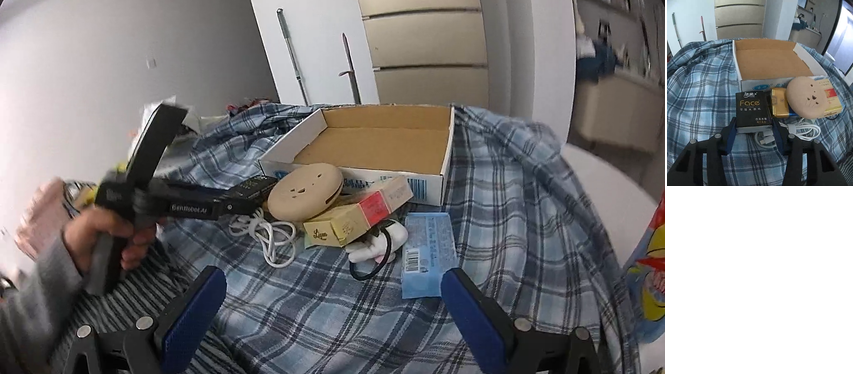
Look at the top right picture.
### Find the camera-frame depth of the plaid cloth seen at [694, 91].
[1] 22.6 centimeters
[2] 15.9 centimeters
2

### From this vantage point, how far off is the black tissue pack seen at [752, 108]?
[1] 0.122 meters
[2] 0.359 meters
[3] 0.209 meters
1

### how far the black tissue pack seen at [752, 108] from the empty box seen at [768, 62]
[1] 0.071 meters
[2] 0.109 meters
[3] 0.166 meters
3

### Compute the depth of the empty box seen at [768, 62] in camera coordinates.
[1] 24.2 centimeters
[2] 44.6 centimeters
1

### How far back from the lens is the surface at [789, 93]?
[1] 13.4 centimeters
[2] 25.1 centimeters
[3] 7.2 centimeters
1

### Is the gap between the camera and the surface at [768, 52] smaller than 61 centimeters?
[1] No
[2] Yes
2

